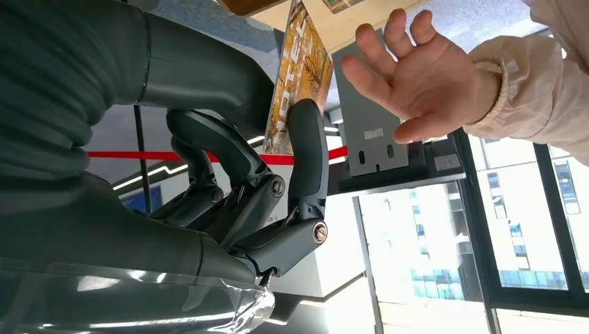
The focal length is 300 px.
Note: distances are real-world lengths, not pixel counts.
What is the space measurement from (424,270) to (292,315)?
168.0 cm

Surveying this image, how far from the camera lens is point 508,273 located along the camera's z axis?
9.650 feet

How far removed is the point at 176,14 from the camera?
1.506m

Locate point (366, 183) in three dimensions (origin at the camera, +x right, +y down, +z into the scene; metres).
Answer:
(0.247, 0.043, 1.021)

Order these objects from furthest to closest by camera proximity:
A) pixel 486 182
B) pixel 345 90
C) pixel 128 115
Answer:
pixel 486 182
pixel 128 115
pixel 345 90

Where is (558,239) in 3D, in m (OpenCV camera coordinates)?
(2.383, 0.615, 2.671)

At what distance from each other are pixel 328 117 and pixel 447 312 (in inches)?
107.10

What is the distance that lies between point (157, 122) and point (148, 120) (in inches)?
4.08

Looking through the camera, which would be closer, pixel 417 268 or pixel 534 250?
pixel 534 250

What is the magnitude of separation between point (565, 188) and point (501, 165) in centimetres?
52.8

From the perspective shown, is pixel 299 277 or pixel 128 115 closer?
pixel 128 115

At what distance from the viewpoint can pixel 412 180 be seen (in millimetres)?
946

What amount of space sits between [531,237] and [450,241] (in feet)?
2.541

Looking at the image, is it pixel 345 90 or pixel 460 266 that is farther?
pixel 460 266

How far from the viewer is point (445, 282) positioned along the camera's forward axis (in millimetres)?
3463

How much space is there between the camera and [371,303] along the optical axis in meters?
3.841

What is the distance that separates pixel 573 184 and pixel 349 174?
276.3cm

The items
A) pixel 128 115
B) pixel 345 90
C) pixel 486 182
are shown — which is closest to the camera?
pixel 345 90

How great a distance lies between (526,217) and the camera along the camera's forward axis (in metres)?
2.890

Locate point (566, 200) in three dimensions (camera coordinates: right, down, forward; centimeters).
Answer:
(244.9, 26.9, 266.2)

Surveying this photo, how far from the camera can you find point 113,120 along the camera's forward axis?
2.616m

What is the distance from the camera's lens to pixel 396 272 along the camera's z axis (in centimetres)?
379.7

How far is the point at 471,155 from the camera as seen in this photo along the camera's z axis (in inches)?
124.77
